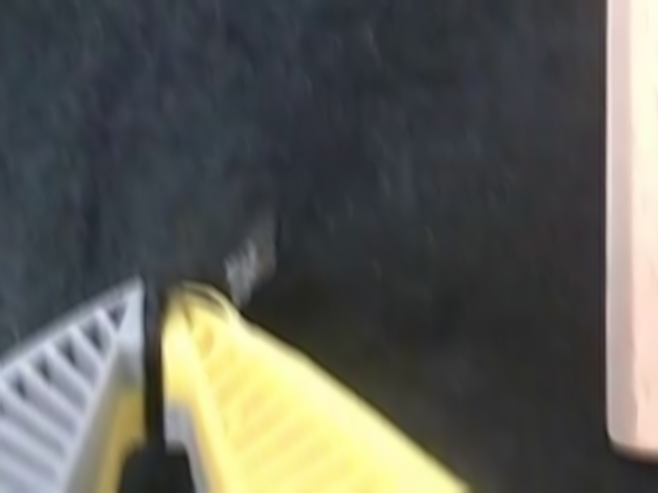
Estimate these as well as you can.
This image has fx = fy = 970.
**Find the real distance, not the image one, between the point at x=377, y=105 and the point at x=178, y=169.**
approx. 30 mm

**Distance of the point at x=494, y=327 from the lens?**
approx. 141 mm

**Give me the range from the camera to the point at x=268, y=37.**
approx. 138 mm

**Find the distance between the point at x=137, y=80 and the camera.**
approx. 137 mm

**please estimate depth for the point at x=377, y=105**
approx. 140 mm

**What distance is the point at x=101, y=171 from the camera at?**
approx. 136 mm

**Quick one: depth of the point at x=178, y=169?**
approx. 137 mm

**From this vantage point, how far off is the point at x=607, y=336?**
approx. 142 mm

